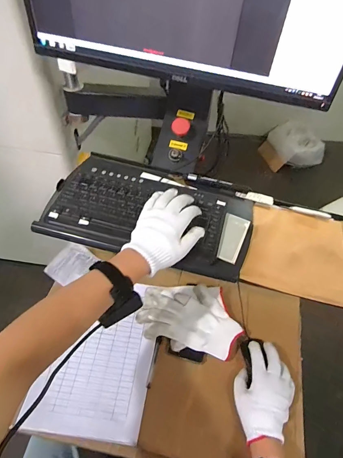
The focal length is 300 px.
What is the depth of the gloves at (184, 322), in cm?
64.0
